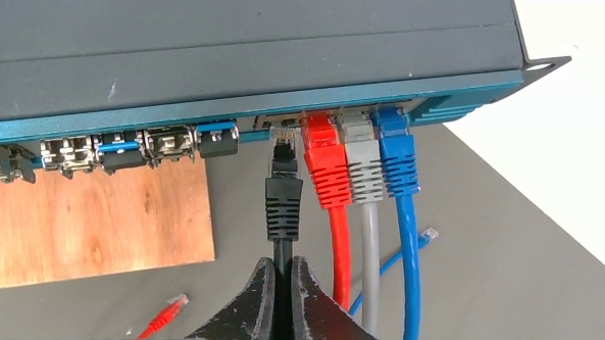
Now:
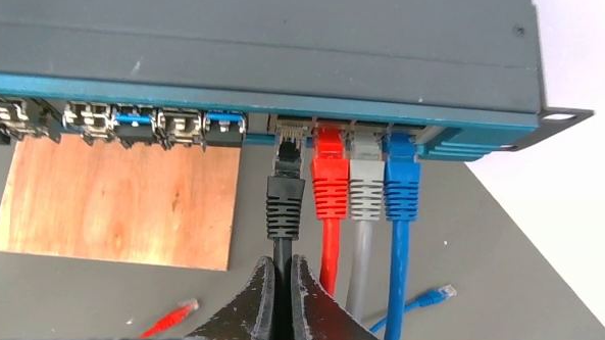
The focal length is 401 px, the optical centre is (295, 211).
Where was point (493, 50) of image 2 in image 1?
[470, 10]
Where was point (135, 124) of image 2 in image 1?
[121, 151]
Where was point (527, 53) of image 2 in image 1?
[503, 7]
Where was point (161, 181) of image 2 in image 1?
[128, 184]
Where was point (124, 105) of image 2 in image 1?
[105, 133]
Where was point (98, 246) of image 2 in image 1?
[77, 264]
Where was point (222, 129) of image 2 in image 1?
[214, 138]
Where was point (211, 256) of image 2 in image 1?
[197, 249]
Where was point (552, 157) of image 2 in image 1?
hidden
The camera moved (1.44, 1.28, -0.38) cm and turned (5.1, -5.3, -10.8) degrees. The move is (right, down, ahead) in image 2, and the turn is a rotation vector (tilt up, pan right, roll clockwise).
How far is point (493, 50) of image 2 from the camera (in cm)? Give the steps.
Same point in image 1: (470, 10)
Lens distortion: small
With the camera's turn undone = (470, 10) rotated by (-5.1, 5.3, 10.8) degrees = (541, 84)
Parallax in x = 541 - 493 = 48 px
Pixels from centre = 541 - 295 = 246 px
Depth = (focal length × move right - pixels from centre × move ahead) / parallax = (401 × 1.44 - 246 × (-0.38)) / 48 = (577.44 - (-93.48)) / 48 = 670.92 / 48 = 14.0 cm
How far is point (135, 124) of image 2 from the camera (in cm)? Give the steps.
Same point in image 1: (121, 151)
Lens distortion: small
With the camera's turn undone = (121, 151) rotated by (-5.1, 5.3, 10.8) degrees = (175, 162)
Parallax in x = 175 - 135 = 40 px
Pixels from centre = 175 - 295 = -120 px
Depth = (focal length × move right - pixels from centre × move ahead) / parallax = (401 × 1.44 - (-120) × (-0.38)) / 40 = (577.44 - 45.6) / 40 = 531.84 / 40 = 13.3 cm
